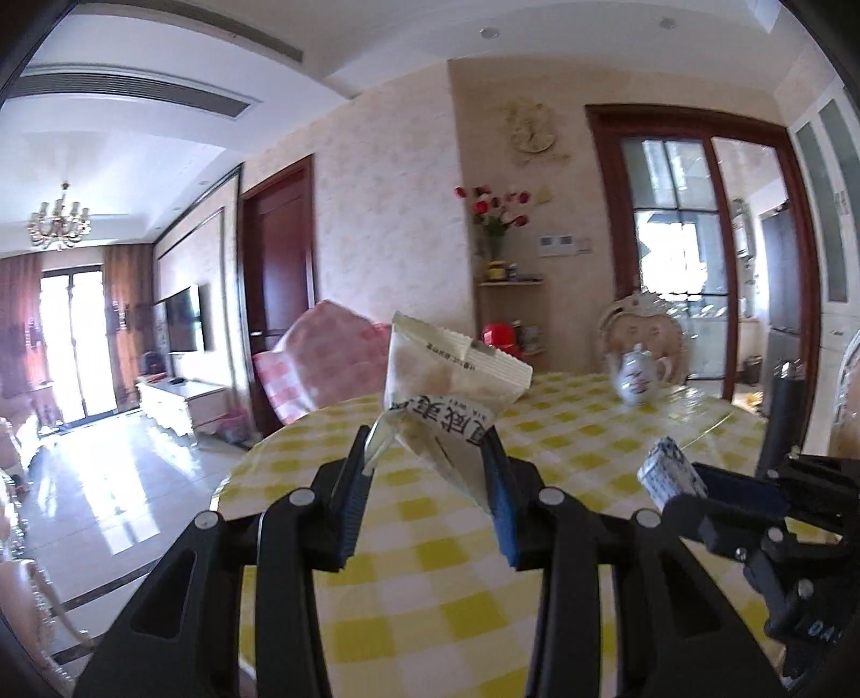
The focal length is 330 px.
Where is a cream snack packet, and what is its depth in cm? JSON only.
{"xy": [449, 386], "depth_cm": 11.1}
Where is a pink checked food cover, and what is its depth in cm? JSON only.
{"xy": [332, 357], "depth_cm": 145.3}
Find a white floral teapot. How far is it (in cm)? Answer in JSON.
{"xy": [634, 376], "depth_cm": 79.0}
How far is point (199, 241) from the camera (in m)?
2.80
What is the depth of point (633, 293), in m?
1.51
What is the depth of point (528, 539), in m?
0.07
